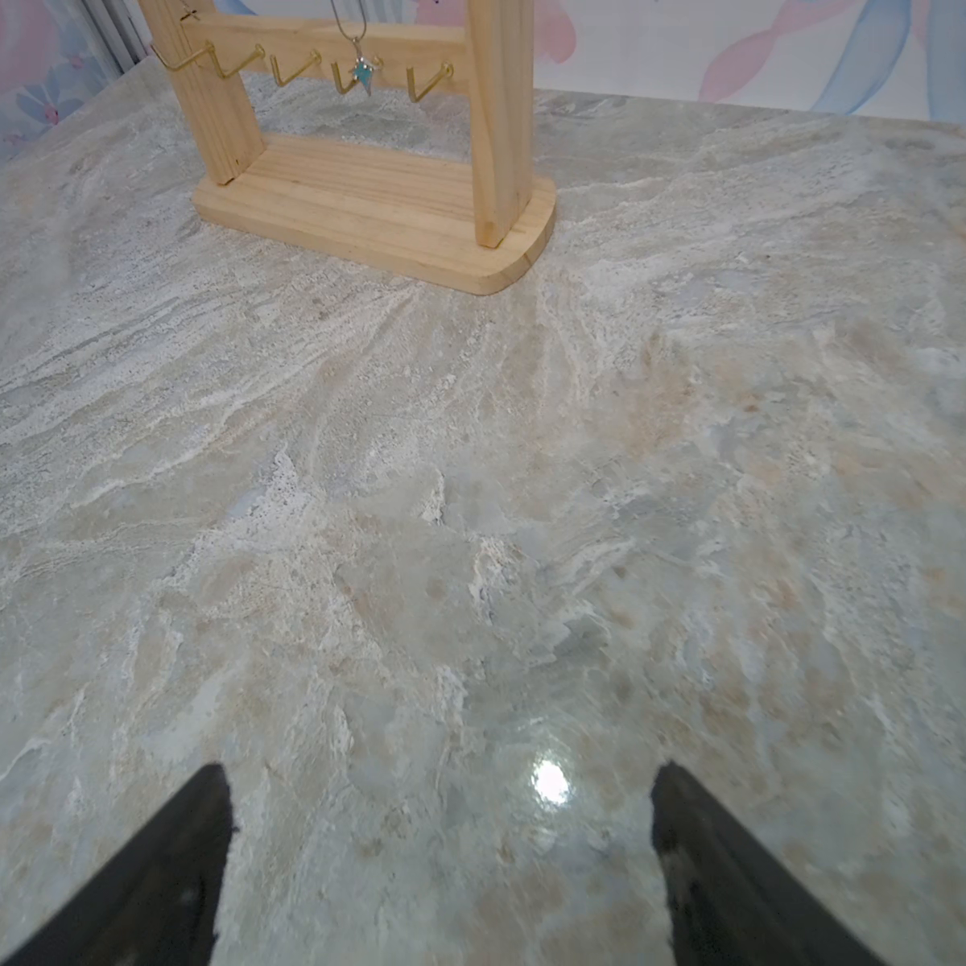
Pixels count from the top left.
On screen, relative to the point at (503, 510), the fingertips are lower.
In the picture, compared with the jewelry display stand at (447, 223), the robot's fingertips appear lower.
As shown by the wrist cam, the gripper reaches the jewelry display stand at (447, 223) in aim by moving up.
